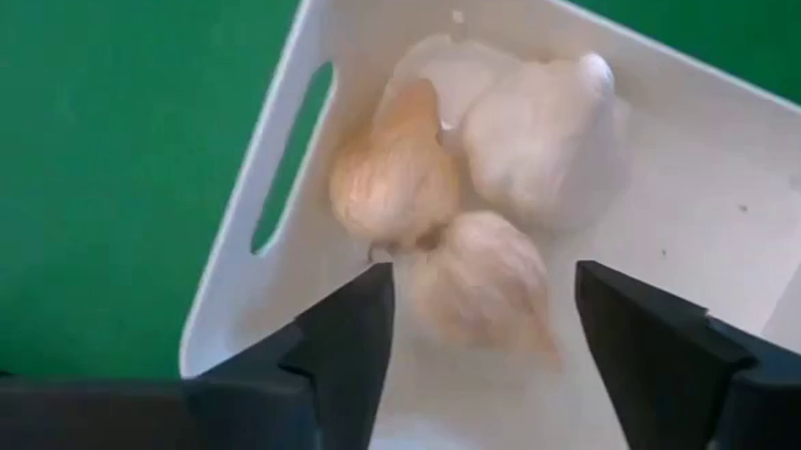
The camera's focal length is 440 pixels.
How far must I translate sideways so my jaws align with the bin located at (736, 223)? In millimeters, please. 109 to the right
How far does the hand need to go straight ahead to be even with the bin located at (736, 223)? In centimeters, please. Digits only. 7.0
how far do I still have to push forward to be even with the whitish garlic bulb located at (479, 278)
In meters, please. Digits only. 0.023
